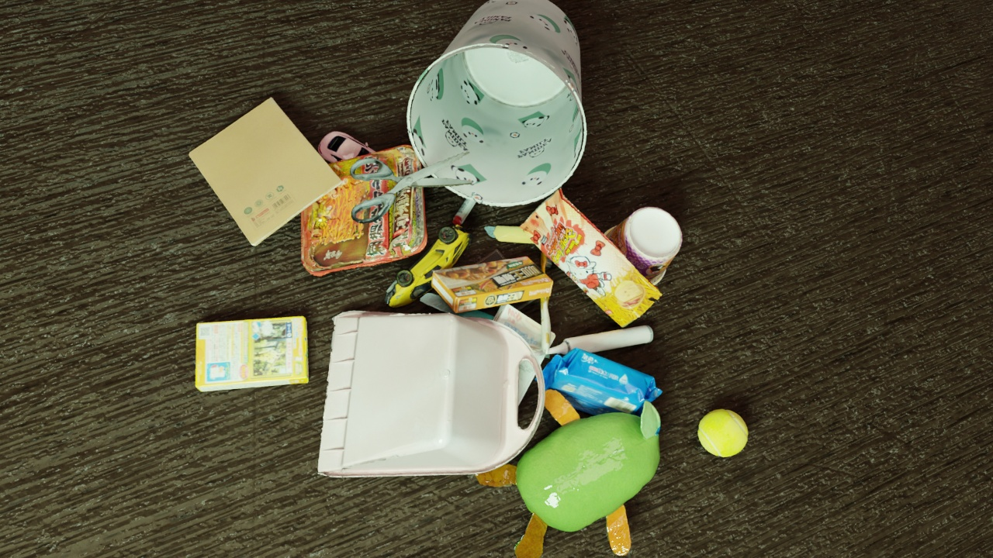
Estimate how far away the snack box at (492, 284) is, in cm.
97.7
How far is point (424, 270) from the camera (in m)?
0.98
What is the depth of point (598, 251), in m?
0.97
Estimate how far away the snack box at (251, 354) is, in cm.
94.2
